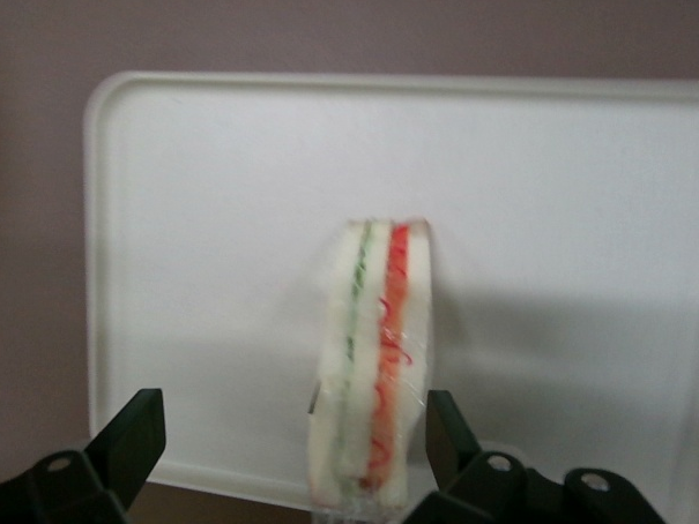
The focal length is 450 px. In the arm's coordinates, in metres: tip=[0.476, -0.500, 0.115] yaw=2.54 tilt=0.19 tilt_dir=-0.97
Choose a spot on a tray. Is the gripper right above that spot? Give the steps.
Tray: at (202, 236)
Where the gripper would land: (323, 355)
Offset right in the picture: about -0.089 m
Offset up in the picture: about 0.052 m
Picture right, in the arm's axes = (cos(yaw), sin(yaw)) = (cos(2.54), sin(2.54)) = (-0.824, 0.566)
Picture up, in the arm's axes = (-sin(yaw), cos(yaw)) = (-0.566, -0.824)
Move = offset right * picture right + offset up * picture up = -0.089 * (-0.824, 0.566) + 0.052 * (-0.566, -0.824) = (0.044, -0.093) m
Target = tip + move = (0.476, -0.500) + (0.044, -0.093) = (0.520, -0.593) m
Distance to move = sqrt(0.044^2 + (-0.093)^2) = 0.103 m
Lined up (within 0.02 m)? 0.103 >= 0.02, so no
